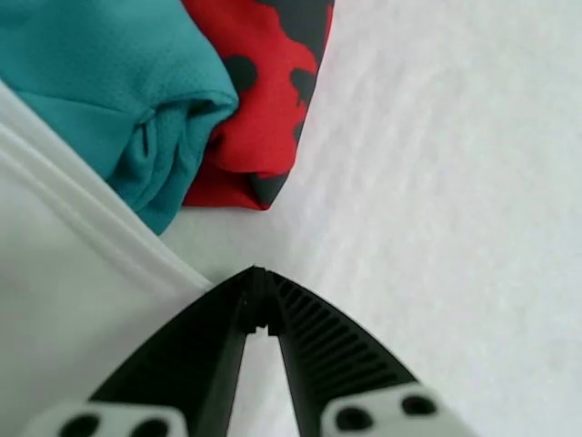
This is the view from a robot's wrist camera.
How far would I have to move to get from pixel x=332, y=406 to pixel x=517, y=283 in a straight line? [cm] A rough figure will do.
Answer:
Estimated: 15 cm.
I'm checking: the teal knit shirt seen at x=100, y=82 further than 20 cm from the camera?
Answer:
No.
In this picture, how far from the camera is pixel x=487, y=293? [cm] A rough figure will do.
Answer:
Close to 18 cm.
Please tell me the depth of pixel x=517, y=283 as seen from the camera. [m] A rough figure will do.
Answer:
It's 0.18 m away.
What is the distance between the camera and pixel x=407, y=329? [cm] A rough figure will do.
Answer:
Close to 17 cm.
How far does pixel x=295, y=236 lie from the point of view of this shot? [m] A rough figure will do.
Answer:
The camera is 0.15 m from pixel x=295, y=236.
